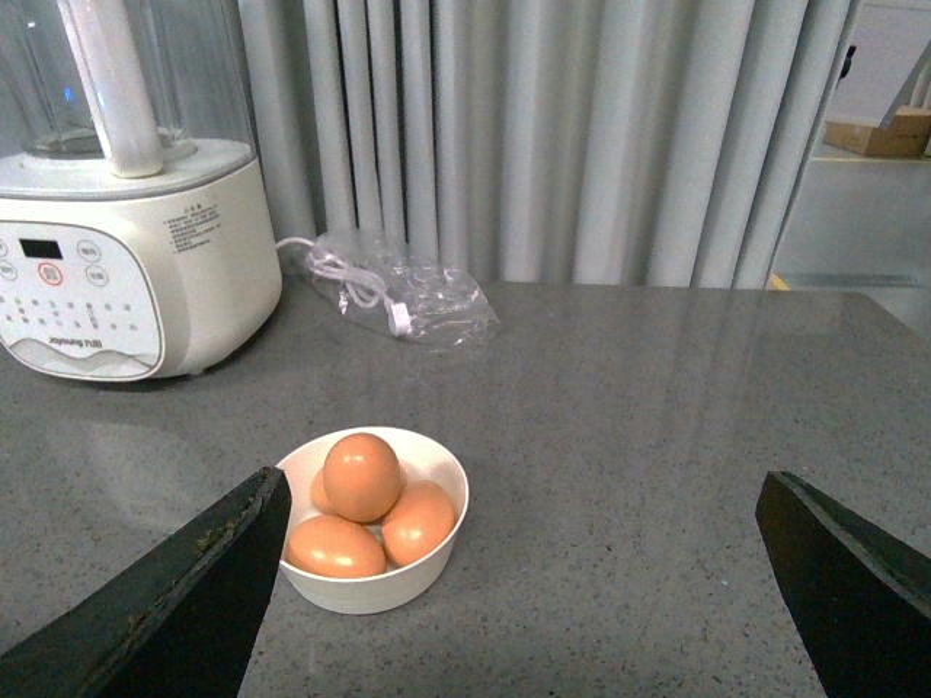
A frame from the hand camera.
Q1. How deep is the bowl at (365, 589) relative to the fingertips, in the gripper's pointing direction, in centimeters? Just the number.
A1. 11.4

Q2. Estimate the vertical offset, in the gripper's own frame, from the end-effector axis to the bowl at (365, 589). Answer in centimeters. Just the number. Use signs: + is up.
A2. -17.4

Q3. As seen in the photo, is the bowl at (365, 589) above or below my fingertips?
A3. below

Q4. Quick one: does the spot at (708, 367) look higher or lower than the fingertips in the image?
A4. higher

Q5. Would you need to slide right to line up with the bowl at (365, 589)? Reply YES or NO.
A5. NO

